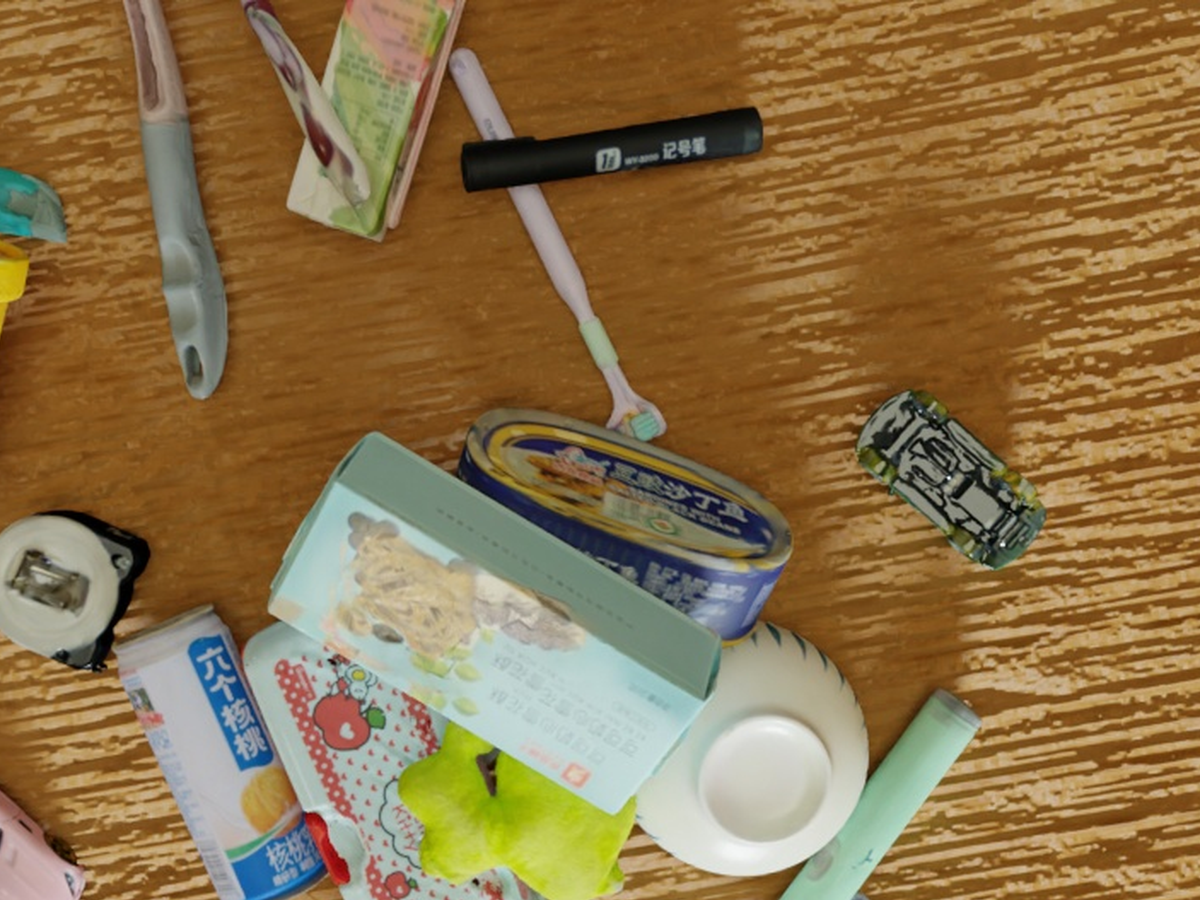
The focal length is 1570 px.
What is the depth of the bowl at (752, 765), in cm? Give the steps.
Edge pixels: (815, 645), (686, 864)
True size parallel to the image plane ≈ 11.3 cm
Size in the image = √((815 − 686)² + (864 − 645)²) = 254 px
Distance from the camera = focal length × true size / size in the image = 1570 × 11.3 / 254 = 69.8 cm
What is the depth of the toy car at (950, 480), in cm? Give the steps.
Edge pixels: (873, 411), (1028, 547)
True size parallel to the image plane ≈ 9.1 cm
Size in the image = √((1028 − 873)² + (547 − 411)²) = 206 px
Distance from the camera = focal length × true size / size in the image = 1570 × 9.1 / 206 = 69.4 cm
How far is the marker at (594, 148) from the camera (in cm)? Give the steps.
Edge pixels: (460, 169), (764, 130)
True size parallel to the image plane ≈ 13.2 cm
Size in the image = √((764 − 460)² + (169 − 130)²) = 306 px
Distance from the camera = focal length × true size / size in the image = 1570 × 13.2 / 306 = 67.7 cm
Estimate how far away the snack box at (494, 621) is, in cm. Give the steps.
Edge pixels: (305, 515), (682, 738)
True size parallel to the image plane ≈ 17.9 cm
Size in the image = √((682 − 305)² + (738 − 515)²) = 438 px
Distance from the camera = focal length × true size / size in the image = 1570 × 17.9 / 438 = 64.2 cm
